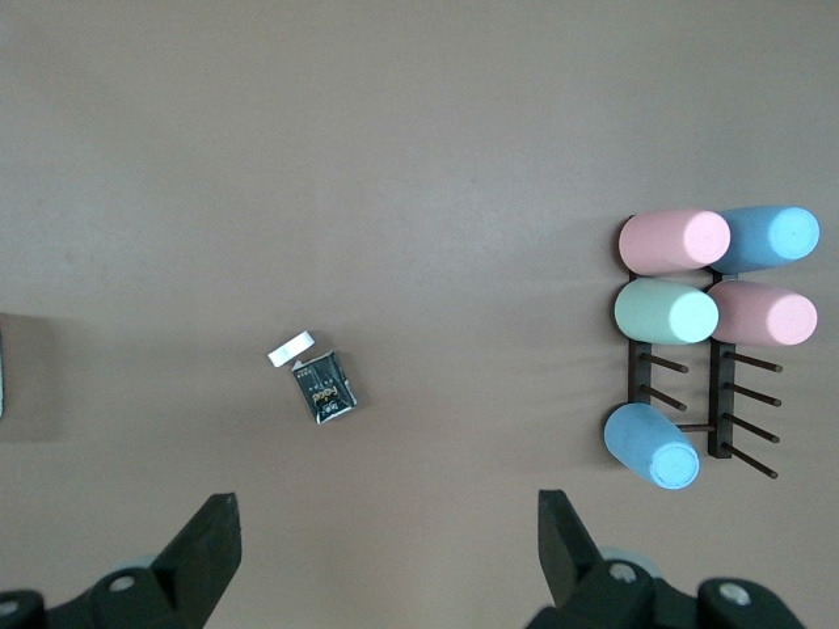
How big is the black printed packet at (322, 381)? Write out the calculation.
Actual span ≈ 7.4 cm
Endpoints: (313, 360), (338, 416)
Span in the image = sqrt((338 - 313)^2 + (416 - 360)^2) = 61 px
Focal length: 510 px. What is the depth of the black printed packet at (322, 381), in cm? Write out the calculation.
Distance from the camera = focal length * actual span / span in the image = 510 * 7.4 / 61 = 61.9 cm
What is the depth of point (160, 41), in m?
0.592
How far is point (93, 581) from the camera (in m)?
0.653
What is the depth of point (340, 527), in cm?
65.2
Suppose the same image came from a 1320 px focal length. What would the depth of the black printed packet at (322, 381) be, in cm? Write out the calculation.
Distance from the camera = focal length * actual span / span in the image = 1320 * 7.4 / 61 = 160.1 cm
